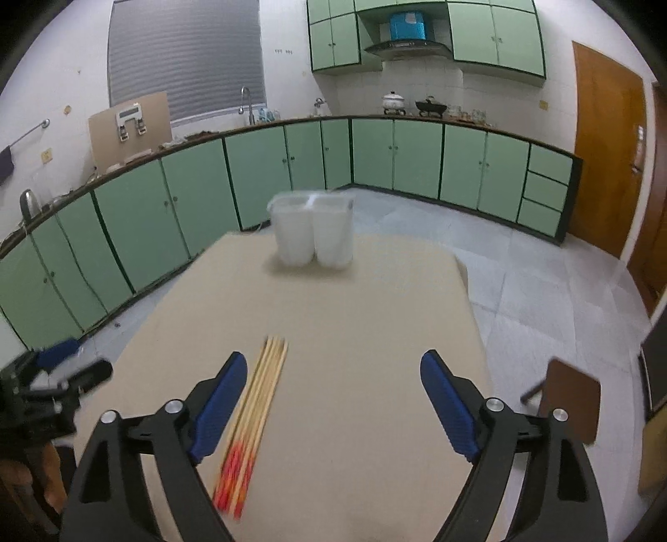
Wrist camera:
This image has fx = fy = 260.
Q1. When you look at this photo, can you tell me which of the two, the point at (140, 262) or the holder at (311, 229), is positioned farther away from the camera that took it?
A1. point at (140, 262)

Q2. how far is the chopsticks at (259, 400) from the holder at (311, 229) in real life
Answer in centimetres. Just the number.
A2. 29.5

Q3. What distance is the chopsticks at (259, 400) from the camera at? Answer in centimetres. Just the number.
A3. 27.2

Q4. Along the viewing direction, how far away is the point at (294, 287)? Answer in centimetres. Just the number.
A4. 44.3

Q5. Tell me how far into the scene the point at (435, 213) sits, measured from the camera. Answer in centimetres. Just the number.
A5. 197.3

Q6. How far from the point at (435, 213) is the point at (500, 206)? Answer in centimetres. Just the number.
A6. 58.8

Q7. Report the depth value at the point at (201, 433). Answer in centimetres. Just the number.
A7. 6.3

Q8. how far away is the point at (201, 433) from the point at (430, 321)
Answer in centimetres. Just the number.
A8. 35.0

